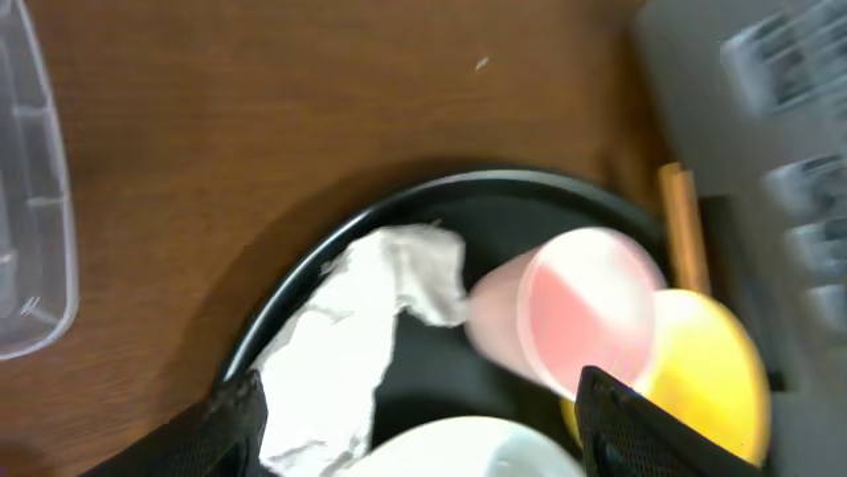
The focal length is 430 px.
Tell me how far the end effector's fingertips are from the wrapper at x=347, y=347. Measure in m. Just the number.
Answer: 0.130
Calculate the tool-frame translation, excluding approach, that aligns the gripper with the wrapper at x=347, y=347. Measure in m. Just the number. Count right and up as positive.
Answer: -0.038, -0.073
